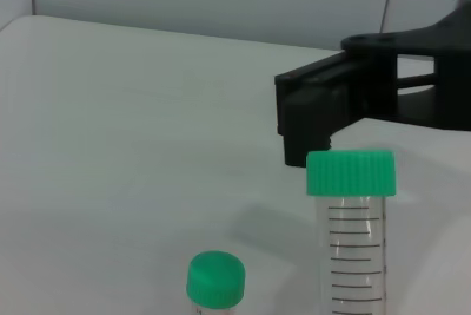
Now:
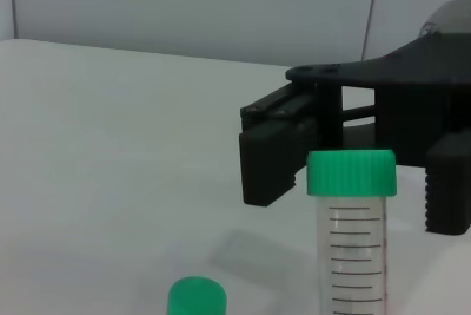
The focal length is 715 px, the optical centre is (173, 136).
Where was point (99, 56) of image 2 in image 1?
[118, 31]
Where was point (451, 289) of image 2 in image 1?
[468, 263]
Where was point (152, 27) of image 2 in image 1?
[170, 3]
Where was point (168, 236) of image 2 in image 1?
[187, 210]
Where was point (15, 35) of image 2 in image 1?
[34, 12]
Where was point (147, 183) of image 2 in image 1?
[166, 158]
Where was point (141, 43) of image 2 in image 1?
[160, 18]
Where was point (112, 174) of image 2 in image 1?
[131, 149]
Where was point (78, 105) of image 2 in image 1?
[97, 81]
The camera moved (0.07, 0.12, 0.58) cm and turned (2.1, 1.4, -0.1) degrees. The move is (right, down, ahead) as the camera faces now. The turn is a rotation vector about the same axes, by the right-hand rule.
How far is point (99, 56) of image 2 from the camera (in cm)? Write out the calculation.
Same point in image 1: (118, 31)
Lens distortion: small
Corrected for the turn = (118, 31) rotated by (-2.1, -1.4, 0.1) degrees = (101, 57)
Shift in x = 101 - 99 = 2 px, too small to triangulate
Depth ≈ 77.4 cm
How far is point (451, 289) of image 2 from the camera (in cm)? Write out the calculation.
Same point in image 1: (468, 263)
Lens distortion: small
Corrected for the turn = (468, 263) rotated by (-2.1, -1.4, 0.1) degrees = (450, 289)
Shift in x = 450 - 451 = -1 px, too small to triangulate
Depth ≈ 45.2 cm
